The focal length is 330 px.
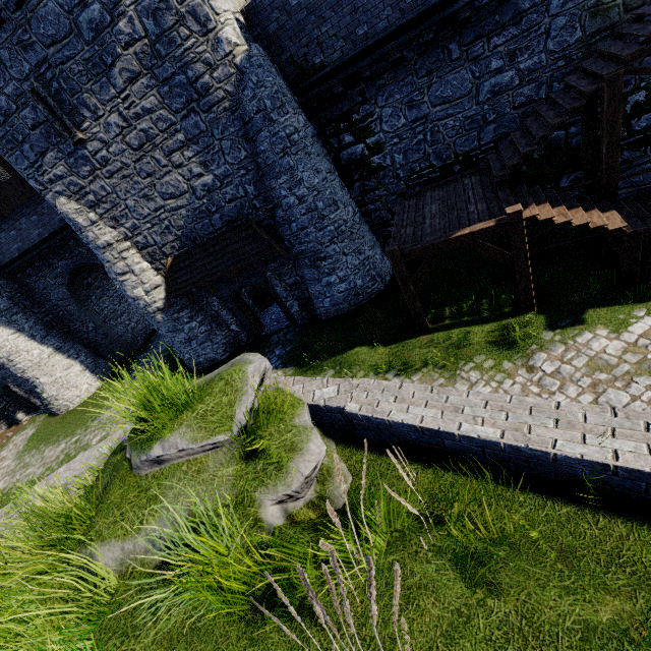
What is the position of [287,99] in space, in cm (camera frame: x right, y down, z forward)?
(-120, -713, 1026)

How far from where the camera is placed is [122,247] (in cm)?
1366

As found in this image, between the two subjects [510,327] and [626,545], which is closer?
[626,545]

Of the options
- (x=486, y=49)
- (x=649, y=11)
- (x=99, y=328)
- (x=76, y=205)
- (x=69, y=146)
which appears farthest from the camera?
(x=99, y=328)

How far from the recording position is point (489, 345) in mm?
9227

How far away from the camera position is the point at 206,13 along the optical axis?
352 inches

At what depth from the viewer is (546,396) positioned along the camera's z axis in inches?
294

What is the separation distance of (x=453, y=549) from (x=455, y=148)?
41.6 ft

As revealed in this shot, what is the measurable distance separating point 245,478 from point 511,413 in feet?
9.07

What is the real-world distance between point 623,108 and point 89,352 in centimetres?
2801

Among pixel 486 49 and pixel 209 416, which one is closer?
pixel 209 416

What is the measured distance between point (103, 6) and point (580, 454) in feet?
47.0

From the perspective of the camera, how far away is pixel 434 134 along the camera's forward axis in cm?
1148

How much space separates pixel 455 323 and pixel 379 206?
6.31 m

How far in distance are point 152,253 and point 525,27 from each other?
14902 mm

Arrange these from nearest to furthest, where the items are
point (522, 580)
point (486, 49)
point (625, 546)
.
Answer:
point (522, 580)
point (625, 546)
point (486, 49)

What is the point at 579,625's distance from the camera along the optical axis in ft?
6.30

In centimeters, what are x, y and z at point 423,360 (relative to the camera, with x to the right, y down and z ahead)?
(302, 108, 1002)

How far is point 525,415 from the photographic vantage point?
2.93 metres

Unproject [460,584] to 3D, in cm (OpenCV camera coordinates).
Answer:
(96, 185, 232)

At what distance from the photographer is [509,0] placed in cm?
884

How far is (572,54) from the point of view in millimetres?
9359

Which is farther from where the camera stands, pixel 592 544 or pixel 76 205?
pixel 76 205
